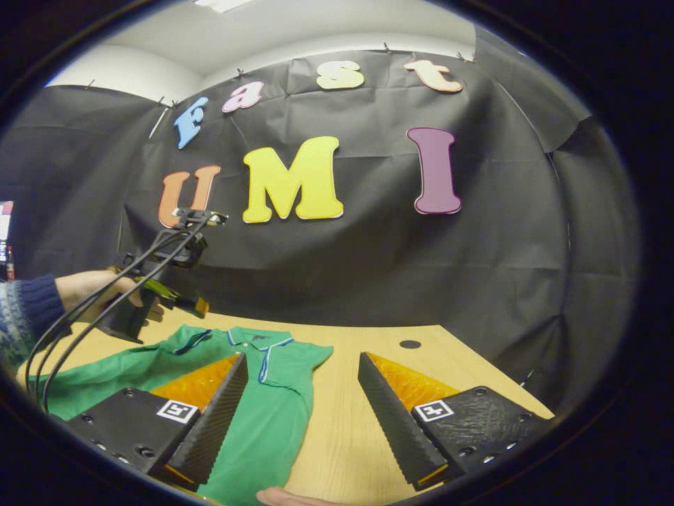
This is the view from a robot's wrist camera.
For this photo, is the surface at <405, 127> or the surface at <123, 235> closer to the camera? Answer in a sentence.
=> Weighing the surface at <405, 127> against the surface at <123, 235> for camera distance, the nearer is the surface at <405, 127>.
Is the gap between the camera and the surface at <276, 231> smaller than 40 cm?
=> no
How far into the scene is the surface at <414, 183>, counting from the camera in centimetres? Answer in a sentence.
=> Seen from the camera, the surface at <414, 183> lies at a depth of 59.9 cm.
